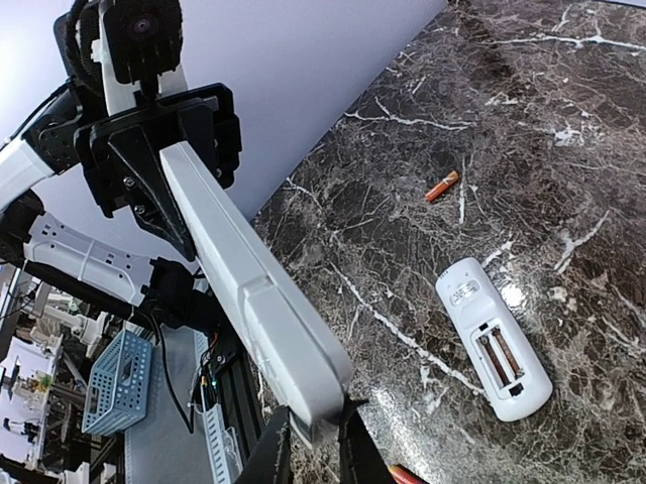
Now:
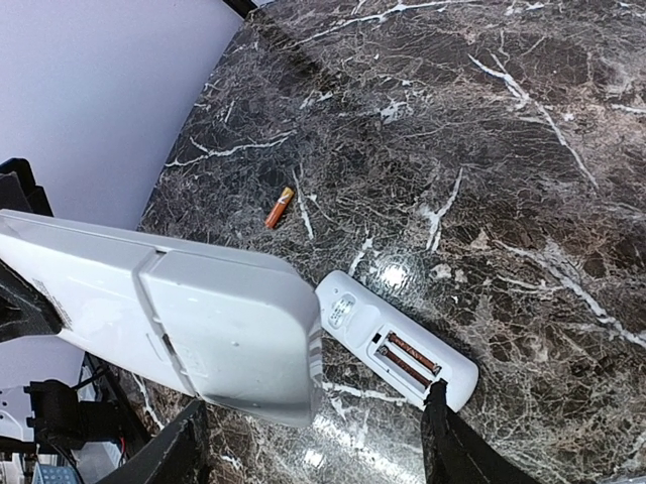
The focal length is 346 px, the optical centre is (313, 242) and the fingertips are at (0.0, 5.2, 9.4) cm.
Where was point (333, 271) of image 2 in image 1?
[469, 258]
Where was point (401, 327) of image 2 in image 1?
[507, 326]
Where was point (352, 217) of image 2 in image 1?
[502, 217]
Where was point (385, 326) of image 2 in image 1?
[494, 319]
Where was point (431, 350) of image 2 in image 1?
[523, 356]
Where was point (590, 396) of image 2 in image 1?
[629, 462]
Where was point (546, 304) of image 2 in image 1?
[631, 360]
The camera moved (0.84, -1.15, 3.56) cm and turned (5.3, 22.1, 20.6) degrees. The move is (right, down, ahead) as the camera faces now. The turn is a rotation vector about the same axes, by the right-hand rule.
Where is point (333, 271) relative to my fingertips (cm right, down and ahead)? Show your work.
In image 1: (469, 258)
Lens distortion: too large to triangulate
Estimated depth: about 28.0 cm
Right of the camera = (x - centre x) * depth / focal length = (333 - 313) * 28.0 / 346 = 1.6 cm
Down from the camera = (y - centre y) * depth / focal length = (271 - 242) * 28.0 / 346 = 2.3 cm
From the fingertips = (right, down, depth) - fingertips = (1.6, 2.3, 28.0) - (0.0, 5.2, 9.4) = (1.6, -2.9, 18.6) cm
Between the fingers? no
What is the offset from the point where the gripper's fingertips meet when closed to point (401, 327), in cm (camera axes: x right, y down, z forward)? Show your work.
In image 1: (507, 326)
Lens distortion: too large to triangulate
Estimated depth: about 22.5 cm
Right of the camera: about 6.0 cm
Down from the camera: about 5.7 cm
From the fingertips = (right, down, depth) - fingertips = (6.0, 5.7, 22.5) - (0.0, 5.2, 9.4) = (6.0, 0.5, 13.1) cm
Between the fingers? no
